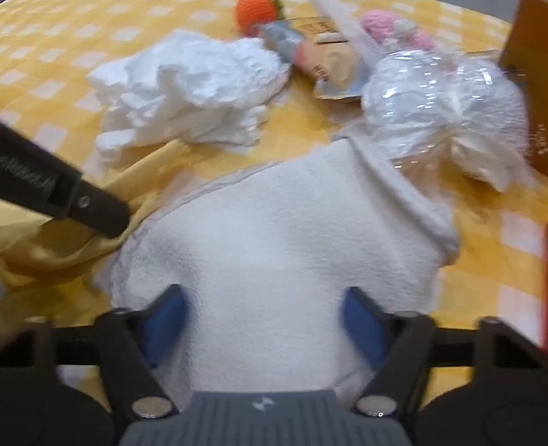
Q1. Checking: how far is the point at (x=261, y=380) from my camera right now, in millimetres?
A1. 140 mm or so.

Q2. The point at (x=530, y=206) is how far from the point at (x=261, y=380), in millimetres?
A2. They're about 194 mm apart.

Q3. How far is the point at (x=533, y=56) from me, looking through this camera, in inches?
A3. It's about 7.2 in away.

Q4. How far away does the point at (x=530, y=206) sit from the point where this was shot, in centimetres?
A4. 20.5 cm or so.

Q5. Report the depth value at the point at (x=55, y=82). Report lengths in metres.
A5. The point at (x=55, y=82) sits about 0.286 m away.

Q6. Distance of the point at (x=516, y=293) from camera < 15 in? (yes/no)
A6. Yes

